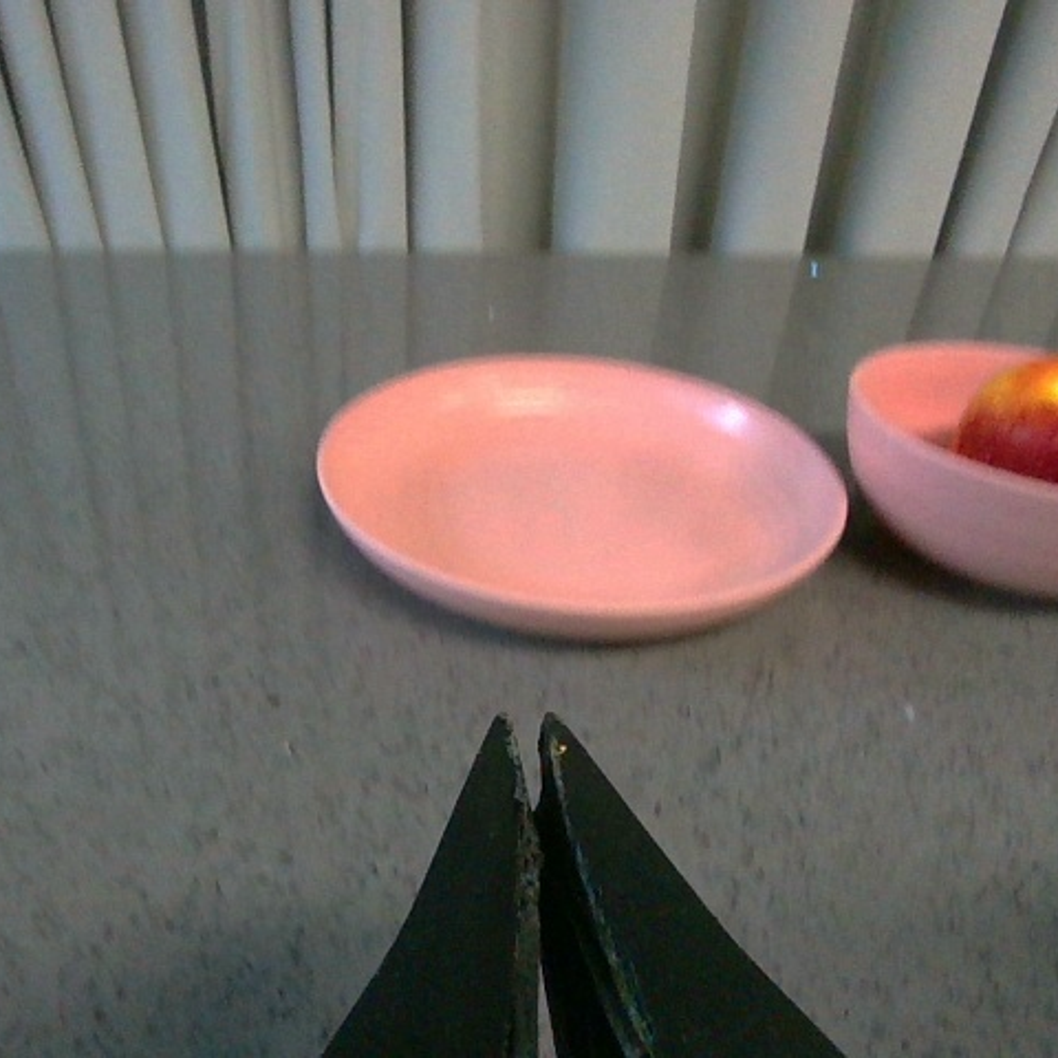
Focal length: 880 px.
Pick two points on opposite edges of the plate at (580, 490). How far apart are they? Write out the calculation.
Real span ≈ 18.3 cm
Opposite edges: (317, 474), (844, 522)
Span in the image = √((844 − 317)² + (522 − 474)²) = 529 px
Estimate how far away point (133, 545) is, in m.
0.327
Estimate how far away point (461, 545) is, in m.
0.324
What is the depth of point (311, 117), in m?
0.640
